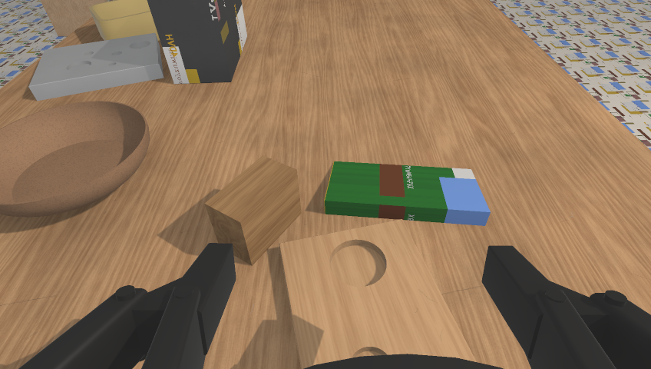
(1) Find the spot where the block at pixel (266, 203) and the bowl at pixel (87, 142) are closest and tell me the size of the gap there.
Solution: Approx. 75 mm.
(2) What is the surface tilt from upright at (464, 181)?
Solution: Approx. 77°.
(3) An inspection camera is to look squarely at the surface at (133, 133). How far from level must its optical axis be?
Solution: Approx. 44°.
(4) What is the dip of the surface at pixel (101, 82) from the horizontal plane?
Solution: Approx. 90°.
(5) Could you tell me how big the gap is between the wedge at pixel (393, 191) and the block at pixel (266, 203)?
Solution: Approx. 15 mm.
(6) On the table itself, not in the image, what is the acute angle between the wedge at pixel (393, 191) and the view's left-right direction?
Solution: Approx. 7°.
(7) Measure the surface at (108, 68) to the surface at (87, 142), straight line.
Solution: Approx. 124 mm.
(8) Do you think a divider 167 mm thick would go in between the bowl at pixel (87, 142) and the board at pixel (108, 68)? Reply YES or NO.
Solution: NO.
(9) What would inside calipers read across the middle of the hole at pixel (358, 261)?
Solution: Approx. 32 mm.
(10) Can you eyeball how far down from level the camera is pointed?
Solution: Approx. 42°.
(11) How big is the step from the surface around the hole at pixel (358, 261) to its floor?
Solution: Approx. 5 mm.
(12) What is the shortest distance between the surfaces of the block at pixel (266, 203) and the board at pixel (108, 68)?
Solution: Approx. 230 mm.
